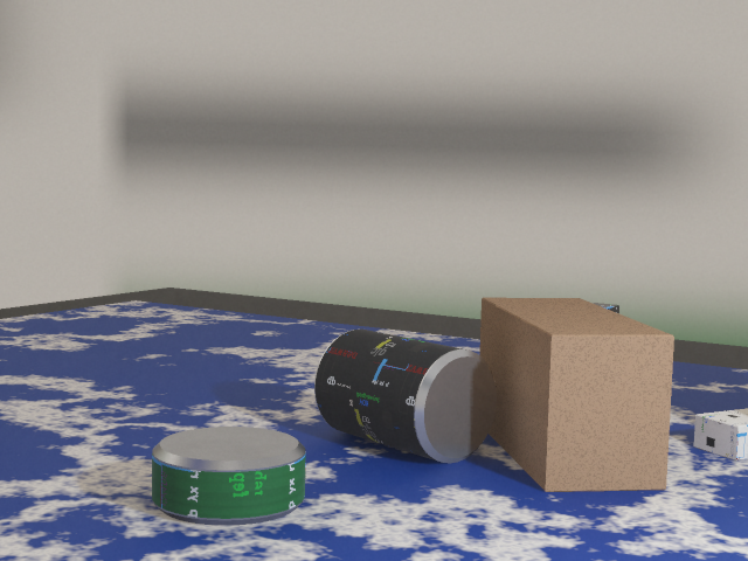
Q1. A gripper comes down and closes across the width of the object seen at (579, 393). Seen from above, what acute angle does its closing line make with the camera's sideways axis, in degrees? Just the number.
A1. 8

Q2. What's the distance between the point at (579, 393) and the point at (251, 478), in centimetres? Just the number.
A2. 20.3

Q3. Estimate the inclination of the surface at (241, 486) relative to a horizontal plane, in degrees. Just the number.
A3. 90

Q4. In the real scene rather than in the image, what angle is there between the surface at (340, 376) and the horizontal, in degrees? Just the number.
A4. 73

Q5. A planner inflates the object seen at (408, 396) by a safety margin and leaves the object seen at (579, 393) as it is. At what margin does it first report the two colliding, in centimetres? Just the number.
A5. 0.9

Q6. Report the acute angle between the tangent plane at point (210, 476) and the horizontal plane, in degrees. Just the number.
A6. 89

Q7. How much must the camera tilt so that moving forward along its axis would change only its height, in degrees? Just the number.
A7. 84

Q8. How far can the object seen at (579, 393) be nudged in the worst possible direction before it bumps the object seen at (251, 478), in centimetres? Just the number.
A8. 14.4

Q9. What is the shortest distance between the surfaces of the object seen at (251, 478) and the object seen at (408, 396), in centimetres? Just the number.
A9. 8.7

